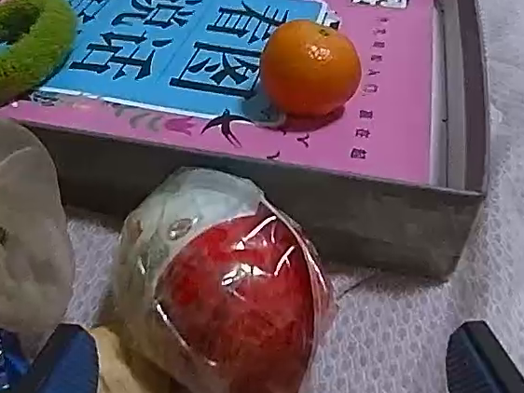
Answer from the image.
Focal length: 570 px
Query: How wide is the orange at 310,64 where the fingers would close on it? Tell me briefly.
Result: Just about 38 millimetres.
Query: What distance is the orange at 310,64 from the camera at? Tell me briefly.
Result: 210 millimetres or so.
